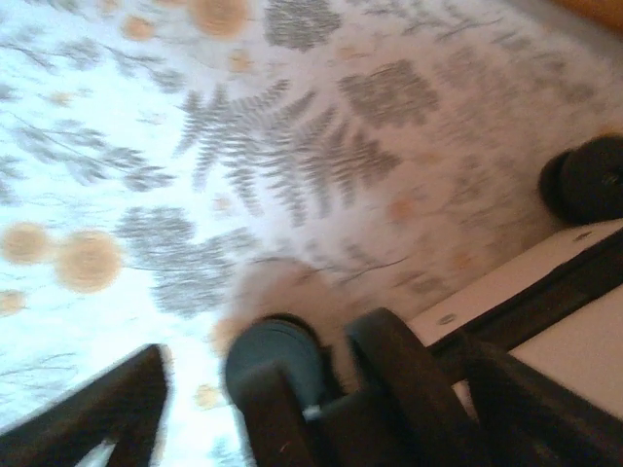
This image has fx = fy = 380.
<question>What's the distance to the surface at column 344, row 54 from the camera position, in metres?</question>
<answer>About 0.28 metres from the camera.</answer>
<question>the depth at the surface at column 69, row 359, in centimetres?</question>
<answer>Roughly 24 centimetres.</answer>
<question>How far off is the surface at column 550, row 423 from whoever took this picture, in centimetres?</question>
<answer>Maybe 6 centimetres.</answer>
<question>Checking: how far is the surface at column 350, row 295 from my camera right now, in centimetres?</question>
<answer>Roughly 26 centimetres.</answer>
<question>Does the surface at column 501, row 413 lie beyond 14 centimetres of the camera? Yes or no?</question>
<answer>no</answer>
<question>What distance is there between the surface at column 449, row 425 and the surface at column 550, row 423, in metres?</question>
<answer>0.02 metres or so.</answer>
